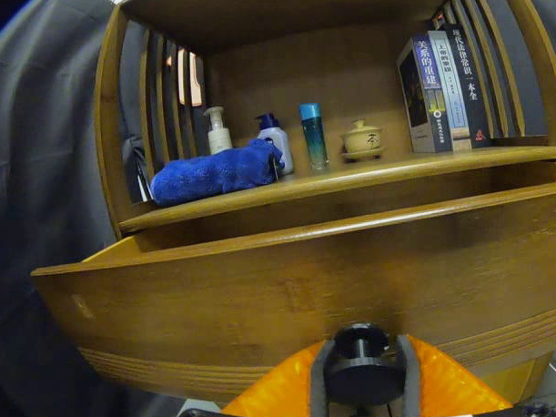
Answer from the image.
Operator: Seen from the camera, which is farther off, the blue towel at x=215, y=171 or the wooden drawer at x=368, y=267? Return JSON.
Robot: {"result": "blue towel"}
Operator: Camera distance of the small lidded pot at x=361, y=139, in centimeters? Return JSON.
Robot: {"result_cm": 53.1}
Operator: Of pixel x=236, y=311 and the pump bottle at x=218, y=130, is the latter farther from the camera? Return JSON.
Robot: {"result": true}
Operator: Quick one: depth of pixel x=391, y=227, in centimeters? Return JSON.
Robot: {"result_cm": 11.9}
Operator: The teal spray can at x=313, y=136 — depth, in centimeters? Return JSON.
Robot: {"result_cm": 56.4}
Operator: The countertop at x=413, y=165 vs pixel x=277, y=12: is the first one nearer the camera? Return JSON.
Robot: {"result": true}
